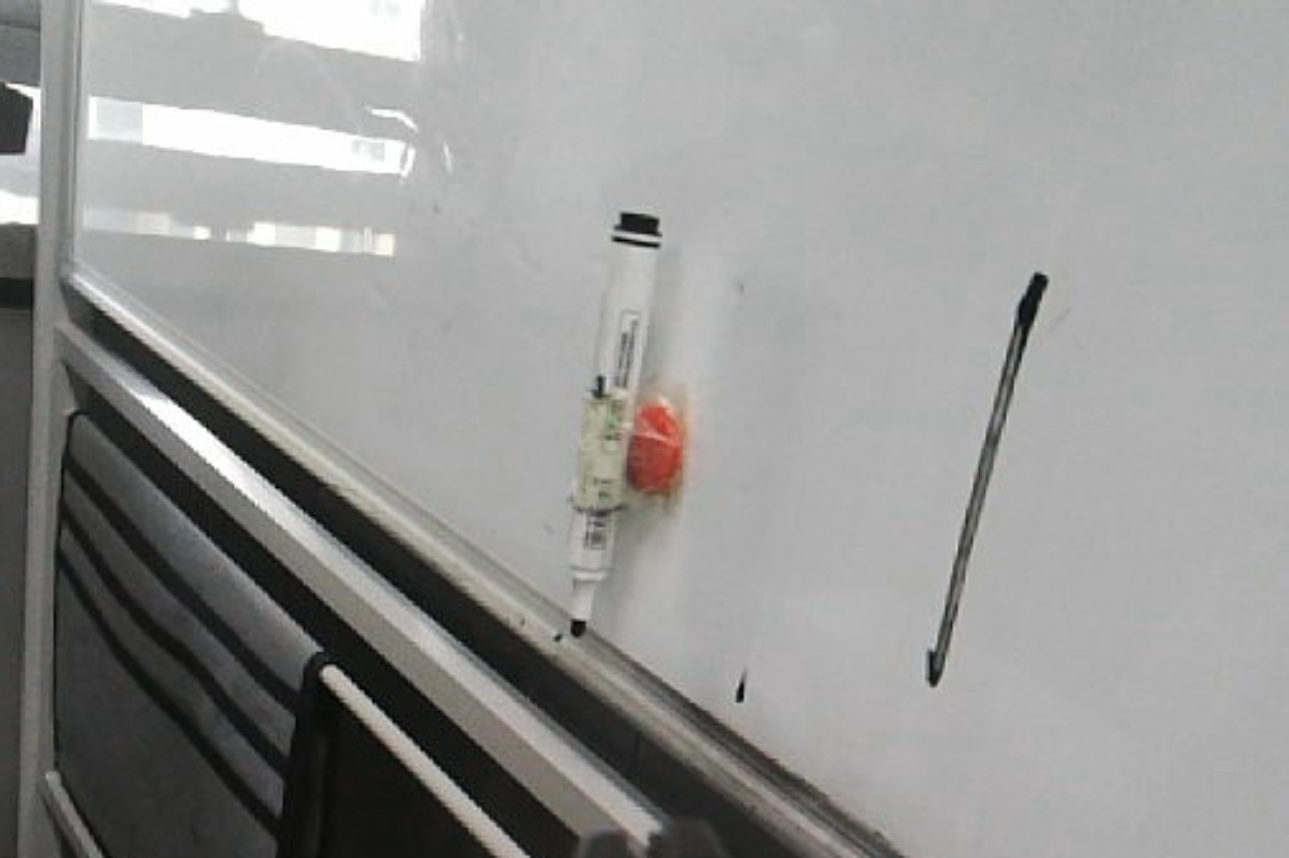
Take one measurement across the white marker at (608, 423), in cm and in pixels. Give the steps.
Physical span ~ 14.4 cm
Endpoints: (577, 635), (639, 214)
Span in the image = sqrt((639 - 577)**2 + (635 - 214)**2) = 426 px
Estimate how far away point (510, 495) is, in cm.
46.8
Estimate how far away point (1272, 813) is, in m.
0.26
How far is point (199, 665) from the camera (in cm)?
71.2
